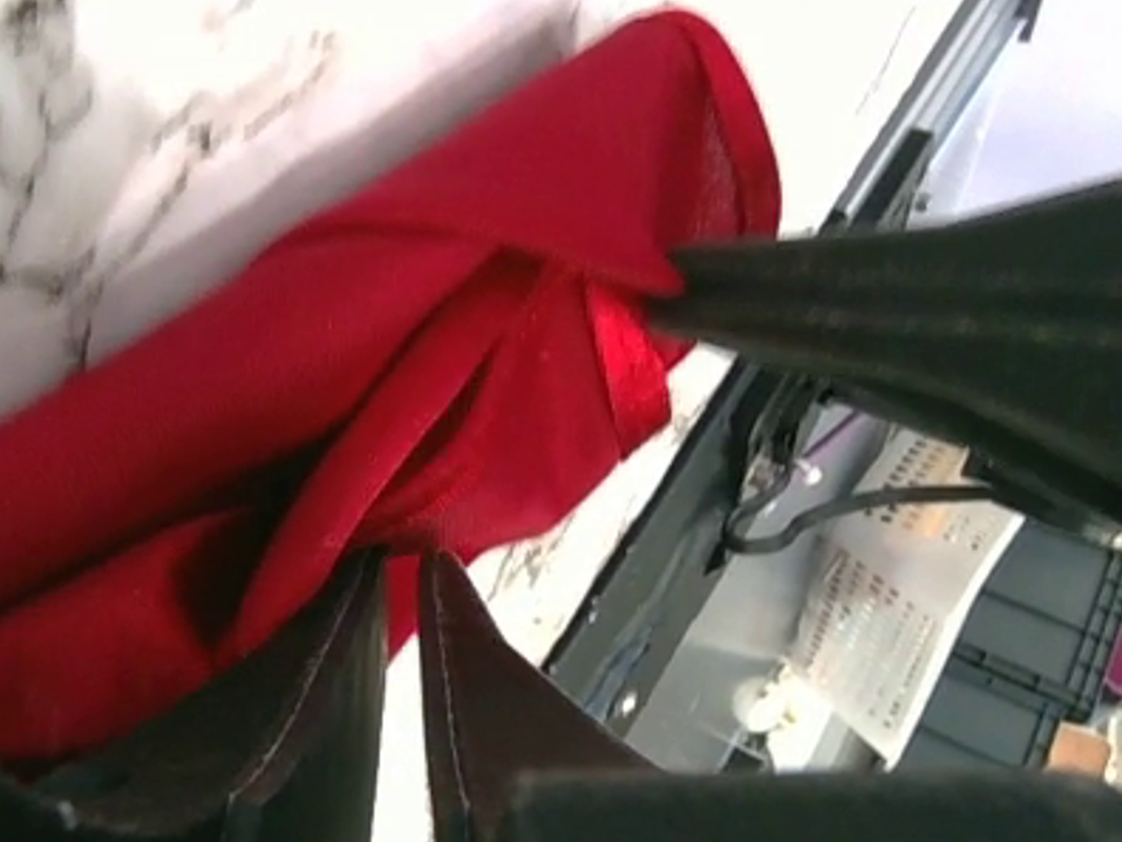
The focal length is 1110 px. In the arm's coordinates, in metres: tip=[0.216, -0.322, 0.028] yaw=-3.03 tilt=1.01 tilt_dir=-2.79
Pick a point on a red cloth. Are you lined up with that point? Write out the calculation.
Red cloth: pixel (429, 369)
Spot straight below the gripper: (385, 572)
Error right in the picture ≈ 0.006 m
Error up in the picture ≈ 0.032 m
Picture right, in the arm's axes = (cos(yaw), sin(yaw)) = (cos(-3.03), sin(-3.03)) = (-0.994, -0.111)
Picture up, in the arm's axes = (-sin(yaw), cos(yaw)) = (0.111, -0.994)
Move = error right · picture right + error up · picture up = 0.006 · (-0.994, -0.111) + 0.032 · (0.111, -0.994) = (-0.002, -0.032) m
Target = tip + move = (0.216, -0.322) + (-0.002, -0.032) = (0.214, -0.354) m
Distance to move = √((-0.002)² + (-0.032)²) = 0.032 m
Lined up (within 0.02 m)? 0.032 ≥ 0.02, so no
